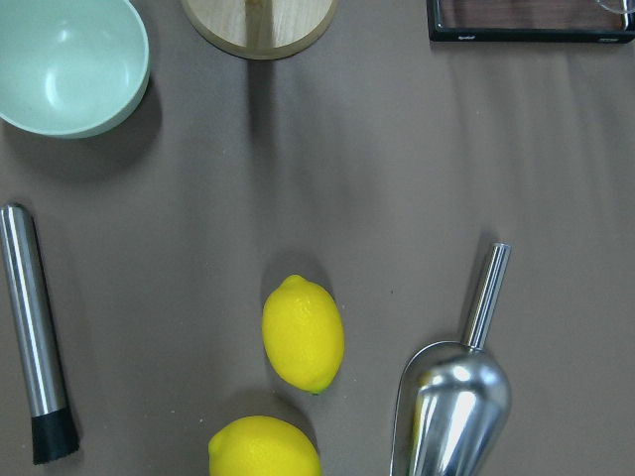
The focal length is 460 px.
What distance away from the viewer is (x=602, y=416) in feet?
1.355

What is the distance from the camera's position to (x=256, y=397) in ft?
1.279

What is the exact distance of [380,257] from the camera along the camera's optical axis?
16.30 inches

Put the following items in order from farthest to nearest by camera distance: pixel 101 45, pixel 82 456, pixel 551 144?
pixel 551 144 > pixel 101 45 > pixel 82 456

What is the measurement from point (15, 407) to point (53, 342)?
63 millimetres

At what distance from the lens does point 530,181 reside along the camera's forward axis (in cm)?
43.5

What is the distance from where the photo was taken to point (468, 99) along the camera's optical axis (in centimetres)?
44.0

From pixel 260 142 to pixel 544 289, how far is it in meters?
0.294

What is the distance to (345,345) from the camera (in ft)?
1.318

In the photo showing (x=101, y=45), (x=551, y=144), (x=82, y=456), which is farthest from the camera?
(x=551, y=144)

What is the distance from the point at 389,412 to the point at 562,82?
1.169 feet

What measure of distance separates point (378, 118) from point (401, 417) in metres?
0.269

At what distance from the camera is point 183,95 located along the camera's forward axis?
417mm

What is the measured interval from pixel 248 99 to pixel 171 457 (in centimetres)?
31.7

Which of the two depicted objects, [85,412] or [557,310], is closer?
[85,412]

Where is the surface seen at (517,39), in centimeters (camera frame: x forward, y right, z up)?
(44.9, 19.5, 19.4)

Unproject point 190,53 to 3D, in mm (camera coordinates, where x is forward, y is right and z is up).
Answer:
(423, -119, 169)

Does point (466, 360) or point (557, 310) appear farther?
point (557, 310)

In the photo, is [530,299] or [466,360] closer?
[466,360]

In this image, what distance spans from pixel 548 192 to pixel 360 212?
18.1 cm

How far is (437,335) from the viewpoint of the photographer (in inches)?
16.14

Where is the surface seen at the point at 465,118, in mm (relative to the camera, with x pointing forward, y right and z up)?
(437, 140, 113)

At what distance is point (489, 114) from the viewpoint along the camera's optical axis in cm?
44.0
